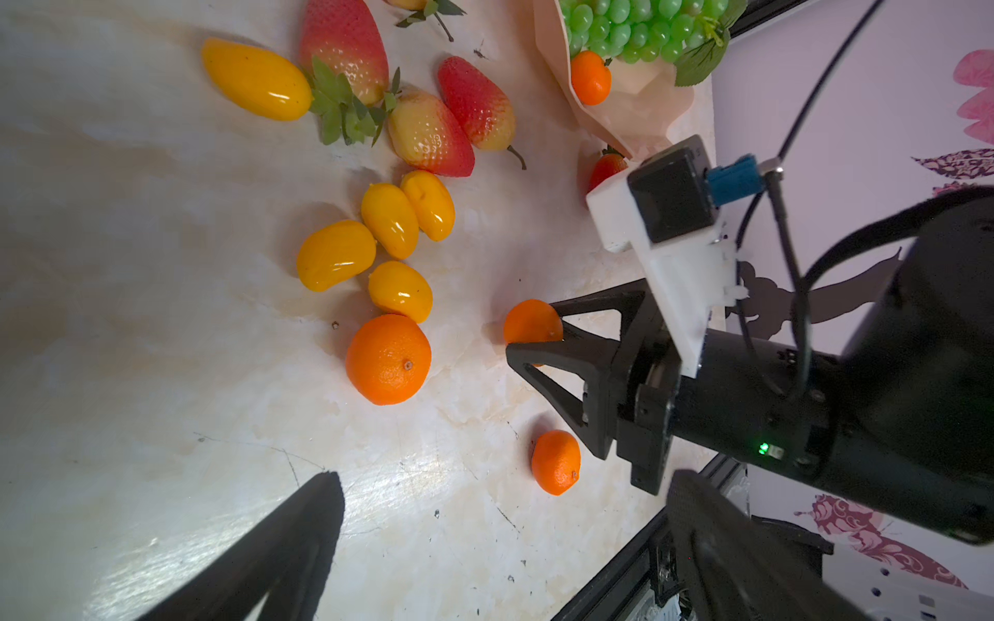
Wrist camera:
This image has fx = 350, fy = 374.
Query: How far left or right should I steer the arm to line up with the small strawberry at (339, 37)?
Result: Left 72 millimetres.
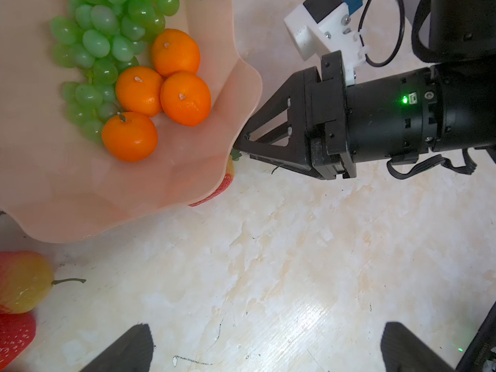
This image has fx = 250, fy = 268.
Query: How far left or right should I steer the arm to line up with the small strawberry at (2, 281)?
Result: Left 174 millimetres.
